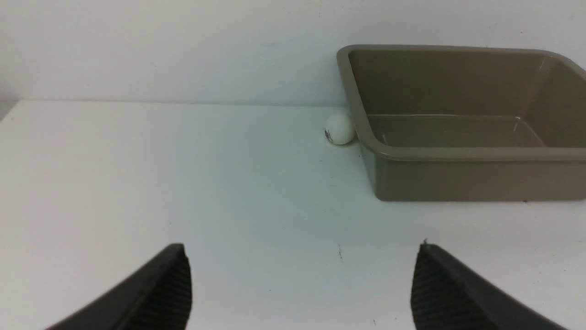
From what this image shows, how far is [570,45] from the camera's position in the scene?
1.838 ft

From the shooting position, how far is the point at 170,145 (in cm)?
50.9

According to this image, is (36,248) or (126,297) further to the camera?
(36,248)

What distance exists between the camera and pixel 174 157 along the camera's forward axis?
491 millimetres

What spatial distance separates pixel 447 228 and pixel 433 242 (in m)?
0.026

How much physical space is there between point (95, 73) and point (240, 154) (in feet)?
0.743

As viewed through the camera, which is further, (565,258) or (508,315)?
(565,258)

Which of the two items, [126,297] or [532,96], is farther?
[532,96]

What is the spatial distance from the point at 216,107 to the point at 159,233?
231 millimetres

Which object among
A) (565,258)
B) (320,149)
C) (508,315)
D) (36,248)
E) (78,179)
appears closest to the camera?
(508,315)

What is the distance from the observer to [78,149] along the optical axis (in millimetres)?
492

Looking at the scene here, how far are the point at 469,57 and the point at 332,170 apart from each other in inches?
9.50

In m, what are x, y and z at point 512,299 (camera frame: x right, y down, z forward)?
(0.046, 0.027, 0.088)

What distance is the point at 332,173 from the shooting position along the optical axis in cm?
48.6

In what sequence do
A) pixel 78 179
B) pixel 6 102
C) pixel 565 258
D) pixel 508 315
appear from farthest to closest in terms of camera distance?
pixel 6 102 → pixel 78 179 → pixel 565 258 → pixel 508 315

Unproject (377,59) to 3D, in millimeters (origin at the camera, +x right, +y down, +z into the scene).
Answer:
(106, -142, 534)

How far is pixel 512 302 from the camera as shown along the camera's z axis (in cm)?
8.5

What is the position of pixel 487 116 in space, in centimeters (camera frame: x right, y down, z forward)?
(27.6, -7.7, 59.6)

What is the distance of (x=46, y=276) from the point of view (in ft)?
1.182

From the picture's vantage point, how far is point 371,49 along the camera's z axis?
529 millimetres

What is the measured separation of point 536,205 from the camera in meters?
0.462

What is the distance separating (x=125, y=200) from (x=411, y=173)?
0.294 metres

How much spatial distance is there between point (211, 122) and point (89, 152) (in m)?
0.151
